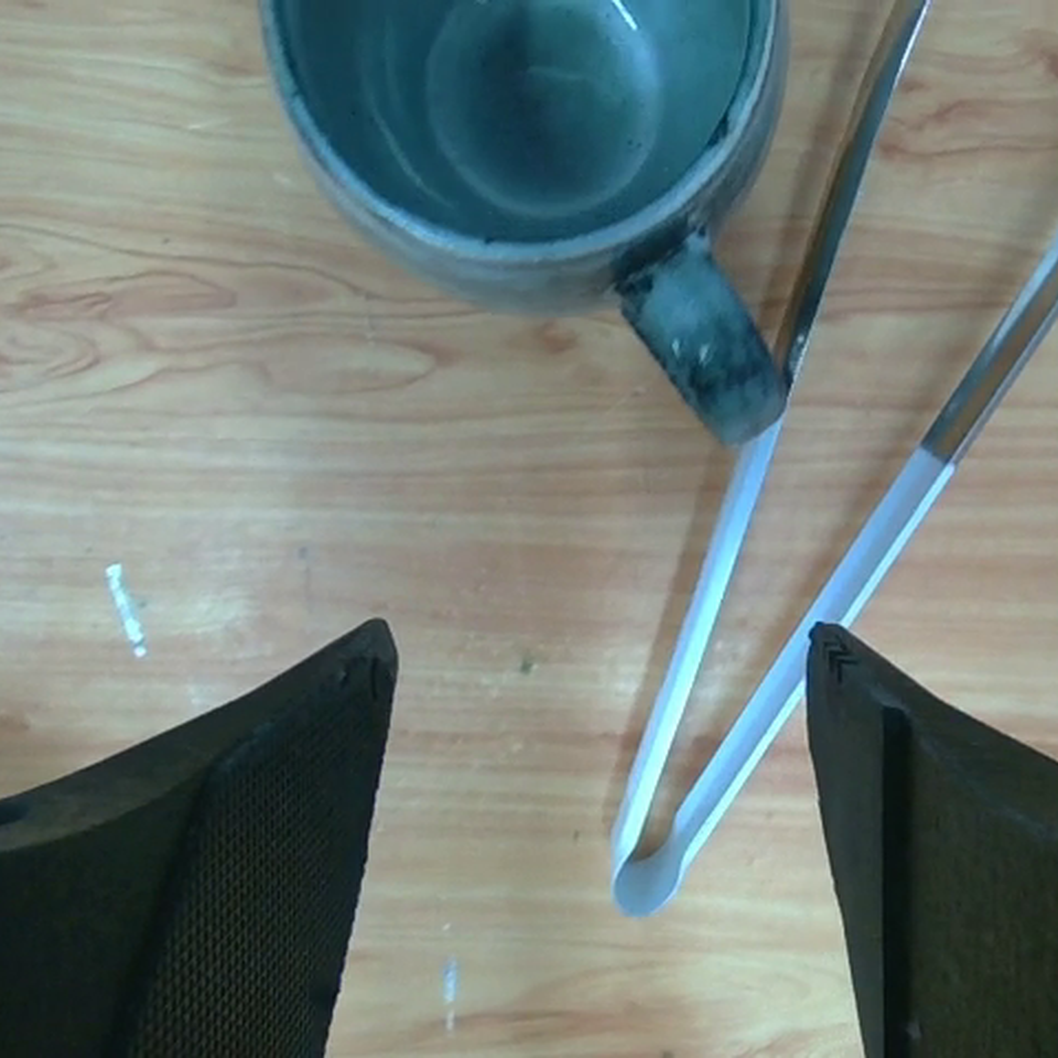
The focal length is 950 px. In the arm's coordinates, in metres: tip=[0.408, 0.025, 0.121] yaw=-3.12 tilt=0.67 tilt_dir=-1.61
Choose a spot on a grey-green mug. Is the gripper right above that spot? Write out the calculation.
Grey-green mug: at (536, 133)
Going straight down, the gripper lands at: (600, 520)
Gap right in the picture: about -0.015 m
Gap up in the picture: about 0.095 m
Picture right, in the arm's axes = (cos(yaw), sin(yaw)) = (cos(-3.12), sin(-3.12)) = (-1.000, -0.022)
Picture up, in the arm's axes = (-sin(yaw), cos(yaw)) = (0.022, -1.000)
Move = gap right * picture right + gap up * picture up = -0.015 * (-1.000, -0.022) + 0.095 * (0.022, -1.000) = (0.017, -0.095) m
Goal = tip + move = (0.408, 0.025) + (0.017, -0.095) = (0.425, -0.070) m
Length of the move = sqrt(0.017^2 + (-0.095)^2) = 0.097 m
Lined up (within 0.02 m)? 0.097 >= 0.02, so no
